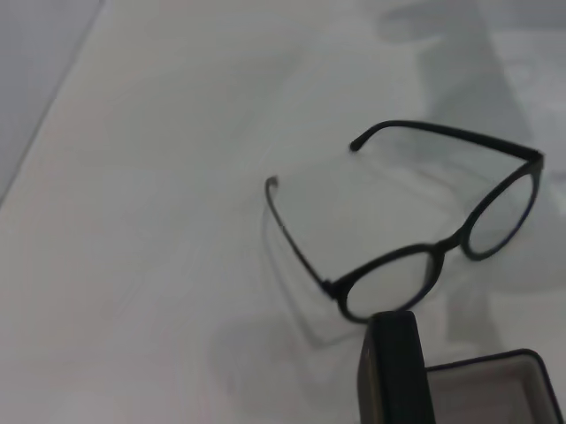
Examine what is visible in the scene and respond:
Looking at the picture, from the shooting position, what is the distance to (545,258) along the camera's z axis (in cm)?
30.4

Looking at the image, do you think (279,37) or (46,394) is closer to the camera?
(46,394)

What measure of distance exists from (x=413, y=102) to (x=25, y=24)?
0.368m

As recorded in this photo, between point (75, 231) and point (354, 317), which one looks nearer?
point (354, 317)

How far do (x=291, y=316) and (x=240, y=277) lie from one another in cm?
4.8

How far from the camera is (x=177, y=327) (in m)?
0.338

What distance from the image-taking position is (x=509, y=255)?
12.20 inches

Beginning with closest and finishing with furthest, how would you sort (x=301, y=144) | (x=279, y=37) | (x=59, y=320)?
(x=59, y=320), (x=301, y=144), (x=279, y=37)

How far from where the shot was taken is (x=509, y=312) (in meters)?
0.289

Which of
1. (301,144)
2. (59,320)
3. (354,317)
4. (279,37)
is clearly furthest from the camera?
(279,37)

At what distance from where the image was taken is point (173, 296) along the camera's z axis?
1.165ft

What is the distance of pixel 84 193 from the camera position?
1.474 ft

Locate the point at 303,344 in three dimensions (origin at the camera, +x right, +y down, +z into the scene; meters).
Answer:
(0.015, 0.074, 0.307)

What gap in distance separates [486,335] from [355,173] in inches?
5.82

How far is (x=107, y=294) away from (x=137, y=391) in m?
0.081

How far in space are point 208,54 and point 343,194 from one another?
25.6cm

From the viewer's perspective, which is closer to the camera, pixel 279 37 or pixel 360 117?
pixel 360 117

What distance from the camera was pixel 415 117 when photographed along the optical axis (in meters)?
0.409

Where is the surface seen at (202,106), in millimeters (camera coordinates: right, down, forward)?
(-67, -99, 489)

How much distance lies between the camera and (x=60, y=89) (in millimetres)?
559

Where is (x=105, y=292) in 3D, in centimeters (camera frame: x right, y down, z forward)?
(-11.8, 5.4, 37.2)

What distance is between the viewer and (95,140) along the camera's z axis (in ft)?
1.629

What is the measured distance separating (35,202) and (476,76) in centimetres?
37.2
